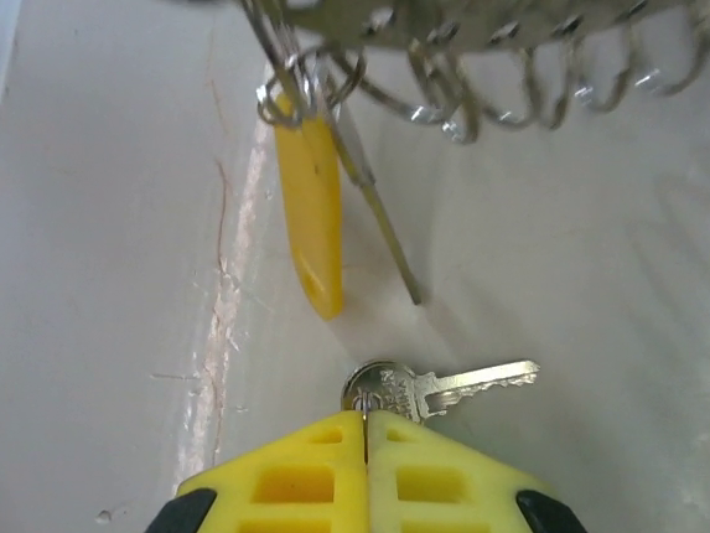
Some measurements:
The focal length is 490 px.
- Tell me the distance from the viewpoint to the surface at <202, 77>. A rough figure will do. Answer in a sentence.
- From the lens, the surface at <202, 77> is about 5 inches away.
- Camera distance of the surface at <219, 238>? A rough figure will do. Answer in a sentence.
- The depth of the surface at <219, 238> is 5 inches.
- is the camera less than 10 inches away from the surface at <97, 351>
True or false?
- True
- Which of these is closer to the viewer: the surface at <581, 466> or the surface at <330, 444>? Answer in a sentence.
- Of the surface at <581, 466> and the surface at <330, 444>, the lower depth value goes to the surface at <330, 444>.
